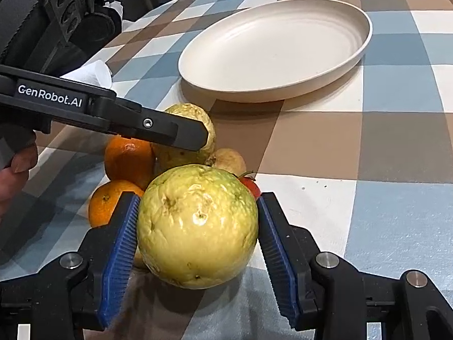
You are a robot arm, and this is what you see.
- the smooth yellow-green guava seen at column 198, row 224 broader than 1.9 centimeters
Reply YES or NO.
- YES
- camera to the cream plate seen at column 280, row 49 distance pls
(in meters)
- 0.324 meters
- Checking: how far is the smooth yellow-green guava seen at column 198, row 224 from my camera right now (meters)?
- 0.100 meters
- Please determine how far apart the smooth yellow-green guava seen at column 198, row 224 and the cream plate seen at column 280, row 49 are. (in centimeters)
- 26.7 centimeters
